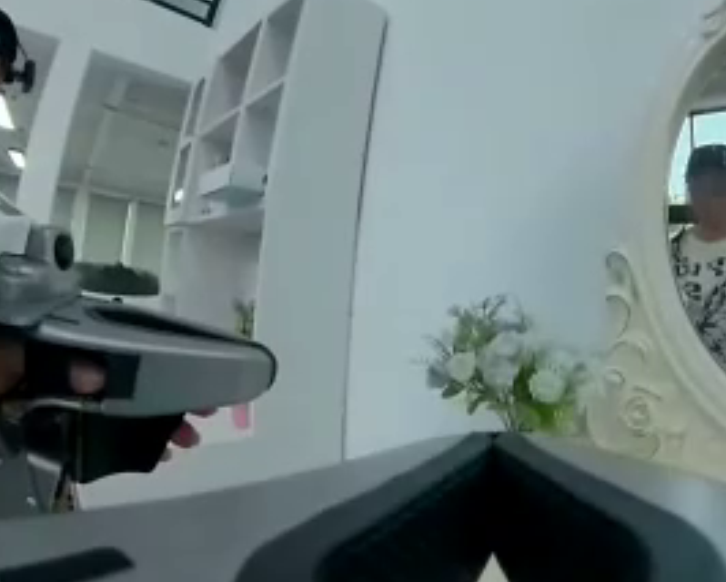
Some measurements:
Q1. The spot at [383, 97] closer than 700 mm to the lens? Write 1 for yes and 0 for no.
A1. 0

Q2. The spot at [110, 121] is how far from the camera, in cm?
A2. 356.1 cm.

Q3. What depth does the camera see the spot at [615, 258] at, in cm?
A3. 50.3 cm.

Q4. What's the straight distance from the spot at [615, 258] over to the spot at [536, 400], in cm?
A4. 22.9 cm.

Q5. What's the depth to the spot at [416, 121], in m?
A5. 0.903 m.

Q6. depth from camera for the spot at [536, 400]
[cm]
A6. 51.4 cm.

